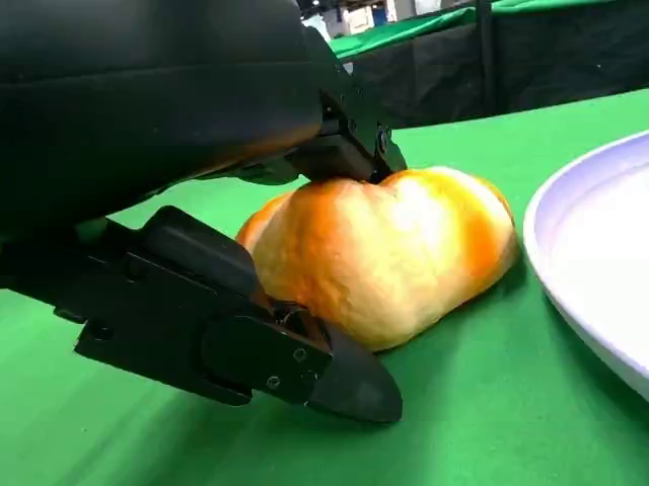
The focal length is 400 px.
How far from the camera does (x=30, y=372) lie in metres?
0.18

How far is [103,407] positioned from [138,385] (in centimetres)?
1.3

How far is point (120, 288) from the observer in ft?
0.25

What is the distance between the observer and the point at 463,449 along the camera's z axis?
0.09 m

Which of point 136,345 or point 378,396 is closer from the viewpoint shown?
point 136,345

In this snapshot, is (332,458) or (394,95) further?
(394,95)

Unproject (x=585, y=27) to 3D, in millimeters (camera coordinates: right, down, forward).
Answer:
(397, -339, 614)

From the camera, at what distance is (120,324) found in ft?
0.25

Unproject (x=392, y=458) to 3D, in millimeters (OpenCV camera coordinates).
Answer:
(15, 50, 92)

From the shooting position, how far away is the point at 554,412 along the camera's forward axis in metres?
0.09

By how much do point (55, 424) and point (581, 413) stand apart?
0.532 ft

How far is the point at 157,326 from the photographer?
0.08 meters

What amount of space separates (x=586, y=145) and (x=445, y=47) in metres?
0.53

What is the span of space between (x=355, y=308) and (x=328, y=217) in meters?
0.03

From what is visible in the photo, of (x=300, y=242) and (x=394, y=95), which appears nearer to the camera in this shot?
(x=300, y=242)

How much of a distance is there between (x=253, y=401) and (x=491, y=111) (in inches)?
27.82

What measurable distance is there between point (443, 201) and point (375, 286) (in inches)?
1.42

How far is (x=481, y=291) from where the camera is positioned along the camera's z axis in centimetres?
13.3

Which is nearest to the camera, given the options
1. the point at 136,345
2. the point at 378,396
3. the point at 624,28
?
the point at 136,345

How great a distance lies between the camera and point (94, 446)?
4.86 inches

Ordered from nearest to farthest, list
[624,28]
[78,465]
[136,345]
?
1. [136,345]
2. [78,465]
3. [624,28]

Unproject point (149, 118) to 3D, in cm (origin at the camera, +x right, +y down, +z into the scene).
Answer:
(-2.7, -1.9, 6.0)

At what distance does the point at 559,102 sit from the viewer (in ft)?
2.19
